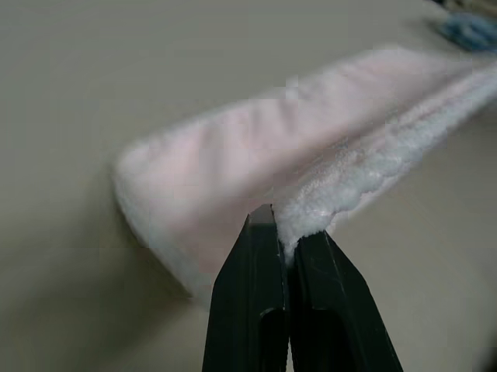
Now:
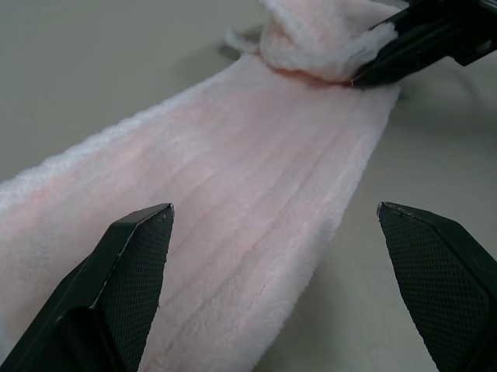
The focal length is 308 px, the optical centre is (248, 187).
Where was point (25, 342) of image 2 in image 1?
on the gripper
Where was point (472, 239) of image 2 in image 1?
on the gripper
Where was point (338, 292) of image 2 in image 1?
[414, 234]
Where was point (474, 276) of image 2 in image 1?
on the gripper
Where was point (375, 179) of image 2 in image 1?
[441, 181]
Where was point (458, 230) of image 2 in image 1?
on the gripper
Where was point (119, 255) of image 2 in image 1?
on the gripper
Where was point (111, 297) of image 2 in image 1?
on the gripper
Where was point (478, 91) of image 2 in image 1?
out of view
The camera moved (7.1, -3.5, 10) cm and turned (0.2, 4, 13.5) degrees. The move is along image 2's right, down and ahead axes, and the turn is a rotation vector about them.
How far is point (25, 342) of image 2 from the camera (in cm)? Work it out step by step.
Match in image 1: it moves with the camera, so can't triangulate
Depth ≈ 5.1 cm
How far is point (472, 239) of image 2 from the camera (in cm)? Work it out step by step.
Match in image 1: it moves with the camera, so can't triangulate
Depth ≈ 7.0 cm
